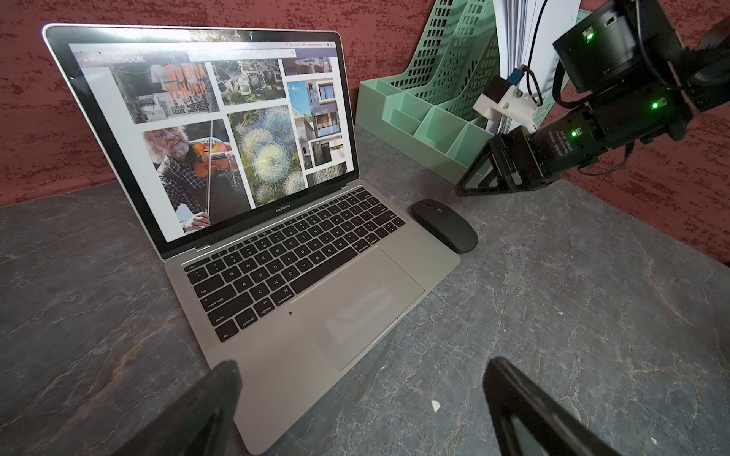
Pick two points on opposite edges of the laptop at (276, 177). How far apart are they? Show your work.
True size ≈ 30.4 cm
Edge pixels: (150, 240), (354, 139)
Apparent size = √((354 − 150)² + (240 − 139)²) = 228 px
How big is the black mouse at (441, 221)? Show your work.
True size ≈ 10.9 cm
Edge pixels: (417, 202), (474, 247)
Apparent size = √((474 − 417)² + (247 − 202)²) = 73 px
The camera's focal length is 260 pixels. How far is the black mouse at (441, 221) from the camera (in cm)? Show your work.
Distance from the camera = focal length × true size ÷ apparent size = 260 × 10.9 ÷ 73 = 38.8 cm
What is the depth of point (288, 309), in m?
0.274
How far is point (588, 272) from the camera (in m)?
0.394
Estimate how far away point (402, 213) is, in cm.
41.4
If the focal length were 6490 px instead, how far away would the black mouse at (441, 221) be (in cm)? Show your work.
Distance from the camera = focal length × true size ÷ apparent size = 6490 × 10.9 ÷ 73 = 969.1 cm
